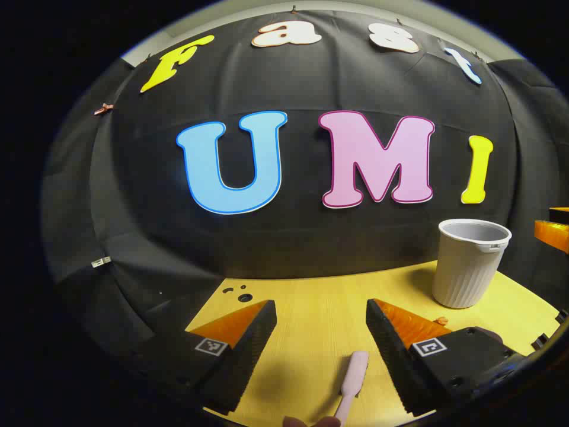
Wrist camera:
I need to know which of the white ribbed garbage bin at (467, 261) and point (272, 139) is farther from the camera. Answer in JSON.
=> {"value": "point (272, 139)"}
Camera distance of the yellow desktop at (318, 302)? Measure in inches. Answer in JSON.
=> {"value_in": 20.5}
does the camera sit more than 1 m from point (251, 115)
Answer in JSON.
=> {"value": false}
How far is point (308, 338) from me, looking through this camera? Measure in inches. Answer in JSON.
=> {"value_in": 14.8}
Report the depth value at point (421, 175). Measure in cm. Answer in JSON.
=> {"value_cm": 46.4}
